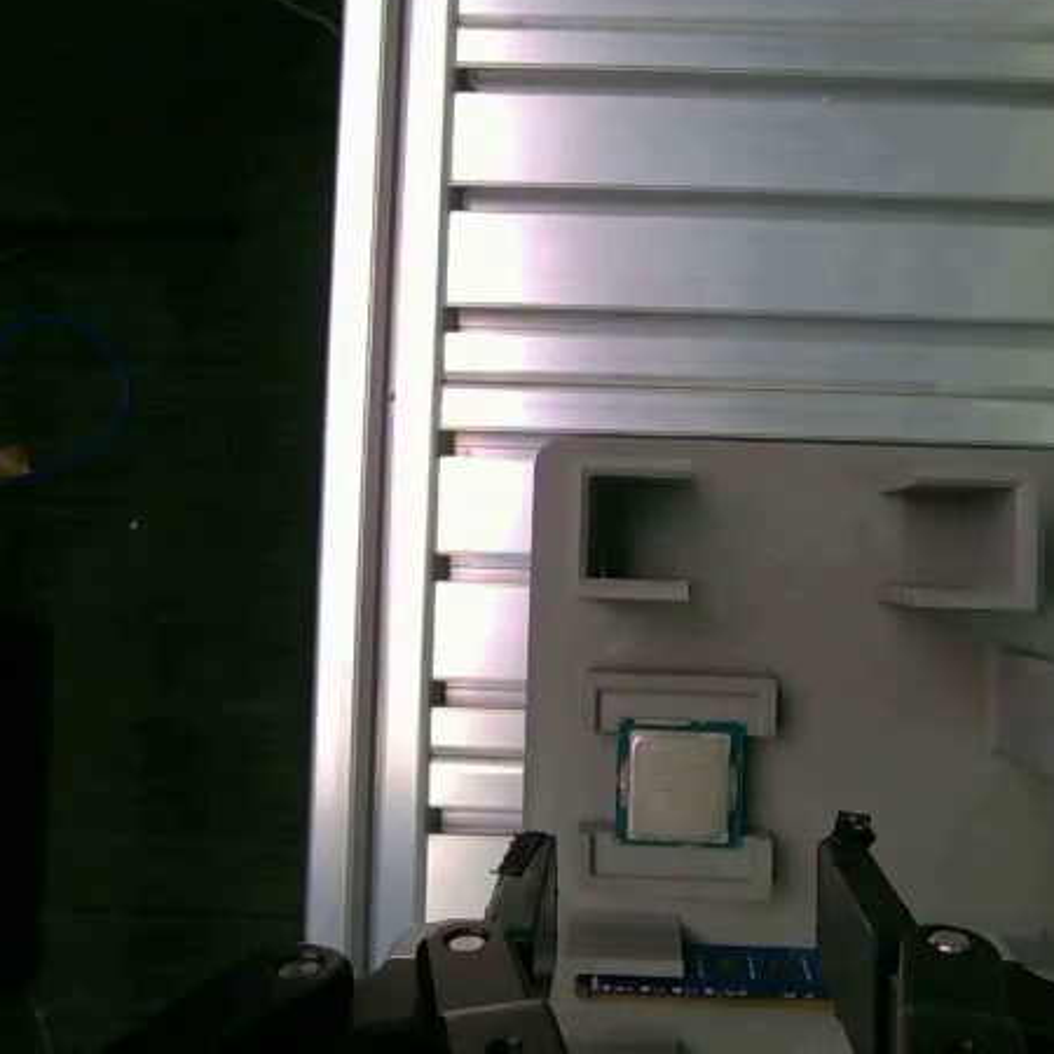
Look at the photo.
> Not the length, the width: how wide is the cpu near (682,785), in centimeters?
3.7 cm
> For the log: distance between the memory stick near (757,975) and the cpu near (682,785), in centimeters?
5.9 cm
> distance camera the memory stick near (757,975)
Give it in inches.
10.6 in
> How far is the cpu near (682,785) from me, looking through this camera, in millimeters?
273 mm
